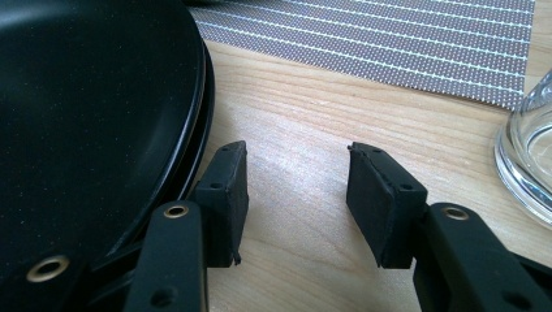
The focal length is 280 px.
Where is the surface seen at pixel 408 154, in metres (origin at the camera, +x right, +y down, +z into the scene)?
(0.056, -0.001, 0.119)

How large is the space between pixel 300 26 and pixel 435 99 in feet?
0.29

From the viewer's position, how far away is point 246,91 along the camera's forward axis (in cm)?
14.8

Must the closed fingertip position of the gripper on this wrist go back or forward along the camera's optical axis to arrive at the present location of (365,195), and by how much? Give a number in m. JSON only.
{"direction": "back", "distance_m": 0.028}

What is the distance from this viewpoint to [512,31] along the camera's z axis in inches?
5.76

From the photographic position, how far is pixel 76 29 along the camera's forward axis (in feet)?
0.50

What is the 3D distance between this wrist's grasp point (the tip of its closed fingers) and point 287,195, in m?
0.009

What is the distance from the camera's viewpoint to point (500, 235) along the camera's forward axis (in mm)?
98

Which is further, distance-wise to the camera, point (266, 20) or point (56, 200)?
point (266, 20)

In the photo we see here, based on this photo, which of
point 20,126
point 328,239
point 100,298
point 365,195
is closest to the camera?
point 100,298

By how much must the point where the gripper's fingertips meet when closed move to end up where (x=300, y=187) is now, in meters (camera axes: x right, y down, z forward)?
(0.001, 0.005, 0.005)

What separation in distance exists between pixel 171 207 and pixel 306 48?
0.12 m

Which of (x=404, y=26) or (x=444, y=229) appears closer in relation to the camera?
(x=444, y=229)

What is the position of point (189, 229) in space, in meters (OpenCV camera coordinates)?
(-0.018, 0.016, 0.061)

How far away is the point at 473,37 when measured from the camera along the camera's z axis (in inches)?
5.82

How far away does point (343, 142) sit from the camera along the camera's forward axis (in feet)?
0.41

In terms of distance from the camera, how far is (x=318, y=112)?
135 mm

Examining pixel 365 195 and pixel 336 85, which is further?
pixel 336 85

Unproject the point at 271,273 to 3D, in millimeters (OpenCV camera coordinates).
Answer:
(-1, 42, 101)

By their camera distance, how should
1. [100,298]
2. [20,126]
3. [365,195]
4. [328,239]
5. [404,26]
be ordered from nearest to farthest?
1. [100,298]
2. [365,195]
3. [328,239]
4. [20,126]
5. [404,26]

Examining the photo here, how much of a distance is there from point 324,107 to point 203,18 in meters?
0.11

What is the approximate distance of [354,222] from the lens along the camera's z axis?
0.11 m

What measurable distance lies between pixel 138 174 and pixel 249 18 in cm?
12.6

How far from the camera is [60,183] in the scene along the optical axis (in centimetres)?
11.4

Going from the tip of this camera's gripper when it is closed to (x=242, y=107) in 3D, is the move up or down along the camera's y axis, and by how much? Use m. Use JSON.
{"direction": "up", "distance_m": 0.033}

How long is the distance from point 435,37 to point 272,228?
133mm

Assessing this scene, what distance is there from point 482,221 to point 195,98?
81mm
